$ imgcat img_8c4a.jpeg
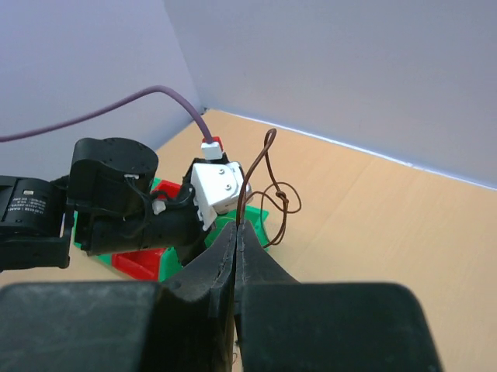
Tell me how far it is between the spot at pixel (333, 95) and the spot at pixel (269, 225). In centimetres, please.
29.4 centimeters

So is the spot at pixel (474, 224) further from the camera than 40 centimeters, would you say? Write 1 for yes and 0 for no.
1

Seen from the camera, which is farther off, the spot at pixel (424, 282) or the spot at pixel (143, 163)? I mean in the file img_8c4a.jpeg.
the spot at pixel (424, 282)

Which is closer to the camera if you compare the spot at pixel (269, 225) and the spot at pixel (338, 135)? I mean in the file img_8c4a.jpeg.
the spot at pixel (269, 225)

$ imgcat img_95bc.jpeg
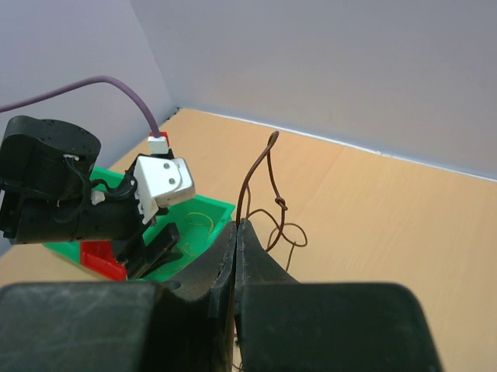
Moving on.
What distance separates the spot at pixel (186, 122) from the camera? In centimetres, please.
85.5 centimeters

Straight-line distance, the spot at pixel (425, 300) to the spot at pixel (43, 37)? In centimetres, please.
84.2 centimeters

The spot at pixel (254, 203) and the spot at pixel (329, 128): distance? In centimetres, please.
24.1 centimeters

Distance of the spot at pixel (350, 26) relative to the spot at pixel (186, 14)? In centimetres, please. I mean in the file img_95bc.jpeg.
37.8 centimeters

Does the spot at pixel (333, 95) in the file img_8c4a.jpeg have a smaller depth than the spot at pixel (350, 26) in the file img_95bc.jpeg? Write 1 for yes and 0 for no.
0

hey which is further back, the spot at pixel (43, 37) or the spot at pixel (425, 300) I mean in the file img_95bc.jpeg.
the spot at pixel (43, 37)

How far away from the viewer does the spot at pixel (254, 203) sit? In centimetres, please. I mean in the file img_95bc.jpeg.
59.5 centimeters

